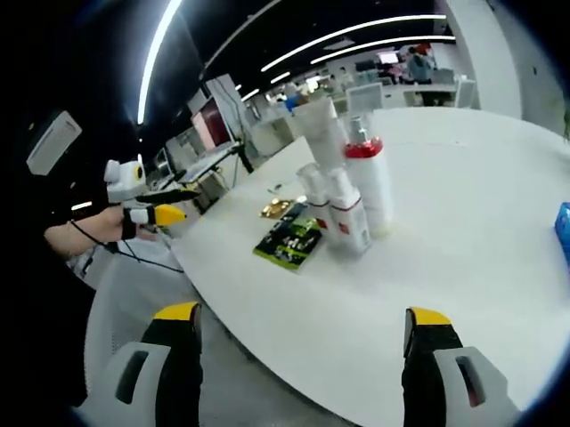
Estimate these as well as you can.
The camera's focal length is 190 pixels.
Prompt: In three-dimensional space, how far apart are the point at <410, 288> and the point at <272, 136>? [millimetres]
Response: Approx. 4023 mm.

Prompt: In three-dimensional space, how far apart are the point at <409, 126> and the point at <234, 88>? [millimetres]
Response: Approx. 4985 mm.

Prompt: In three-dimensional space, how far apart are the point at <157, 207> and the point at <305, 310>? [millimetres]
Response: Approx. 242 mm.

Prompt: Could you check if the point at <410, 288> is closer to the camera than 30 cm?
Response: Yep.

